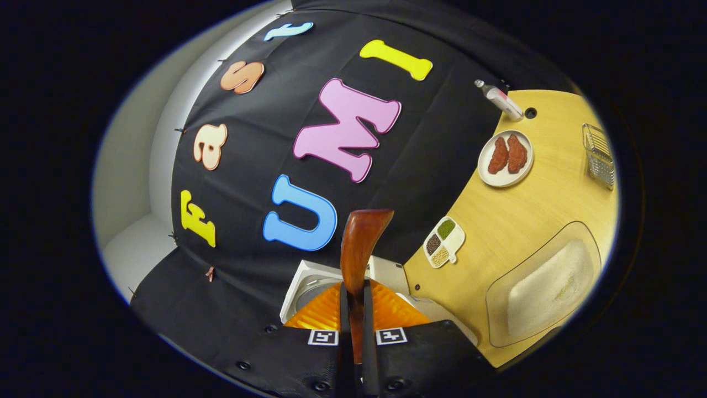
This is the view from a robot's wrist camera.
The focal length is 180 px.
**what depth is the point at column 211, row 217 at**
68.9 centimetres.

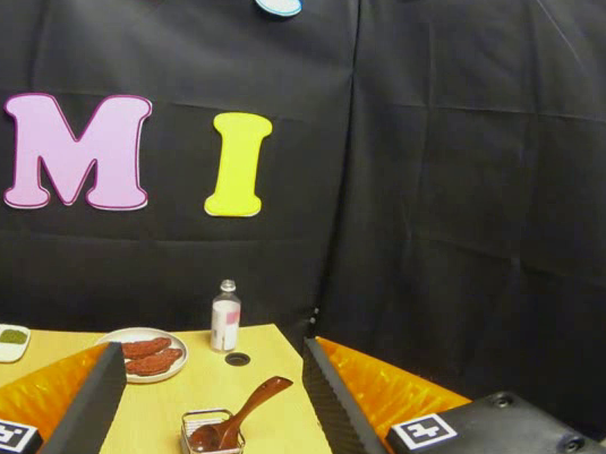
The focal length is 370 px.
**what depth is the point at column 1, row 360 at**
50.1 centimetres.

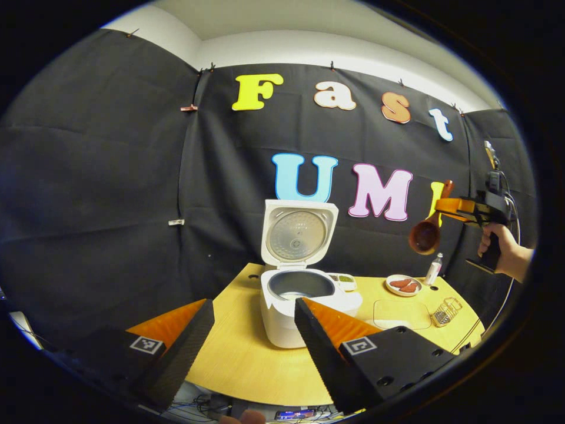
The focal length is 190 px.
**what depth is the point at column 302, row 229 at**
60.3 centimetres.

